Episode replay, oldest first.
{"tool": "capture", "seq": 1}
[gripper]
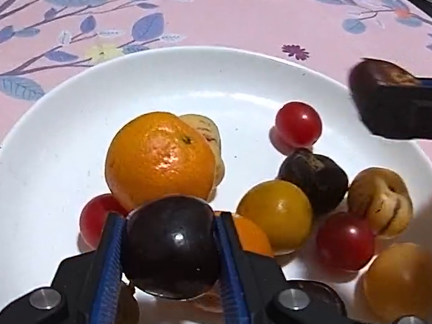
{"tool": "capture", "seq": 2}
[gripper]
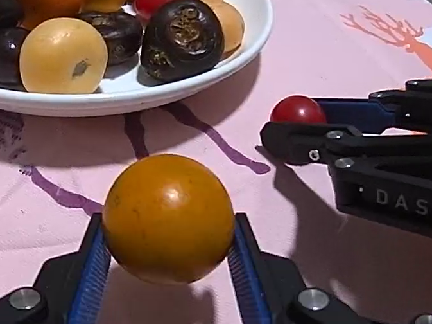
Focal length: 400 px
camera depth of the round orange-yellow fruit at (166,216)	4 inches
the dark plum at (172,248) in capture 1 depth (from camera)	4 inches
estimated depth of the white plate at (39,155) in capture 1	8 inches
